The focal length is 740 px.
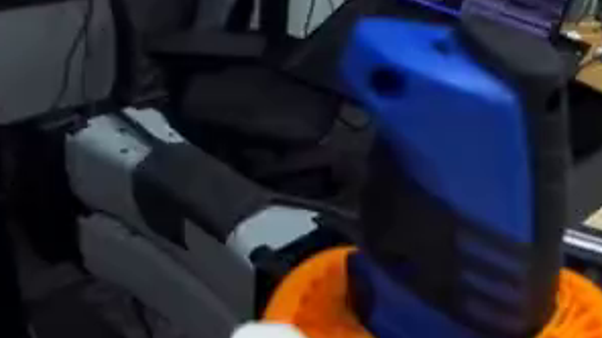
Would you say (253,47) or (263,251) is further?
(253,47)

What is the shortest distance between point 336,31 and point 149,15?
63.2 centimetres

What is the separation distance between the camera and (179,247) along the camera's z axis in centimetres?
47.3

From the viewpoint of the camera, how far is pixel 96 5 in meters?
2.39

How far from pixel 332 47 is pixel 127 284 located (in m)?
0.67

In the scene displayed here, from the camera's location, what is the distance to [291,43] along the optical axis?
2001 millimetres

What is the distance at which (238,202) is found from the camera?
448 millimetres

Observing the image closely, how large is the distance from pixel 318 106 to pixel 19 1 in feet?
2.34

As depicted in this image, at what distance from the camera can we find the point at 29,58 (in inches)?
92.07

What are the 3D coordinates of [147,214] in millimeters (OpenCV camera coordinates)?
(-93, 29, 485)

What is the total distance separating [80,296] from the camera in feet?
6.38

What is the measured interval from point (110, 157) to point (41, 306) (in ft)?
5.04

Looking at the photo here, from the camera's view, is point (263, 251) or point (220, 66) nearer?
point (263, 251)

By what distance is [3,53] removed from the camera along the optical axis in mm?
2287

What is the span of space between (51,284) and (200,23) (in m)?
0.98

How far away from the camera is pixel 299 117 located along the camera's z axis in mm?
1687

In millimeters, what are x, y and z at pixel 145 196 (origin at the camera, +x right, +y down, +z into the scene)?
(-93, 17, 479)

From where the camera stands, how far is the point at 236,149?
66.52 inches

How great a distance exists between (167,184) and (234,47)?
3.748 feet

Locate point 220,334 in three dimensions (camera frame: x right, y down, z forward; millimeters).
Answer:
(-49, 105, 481)
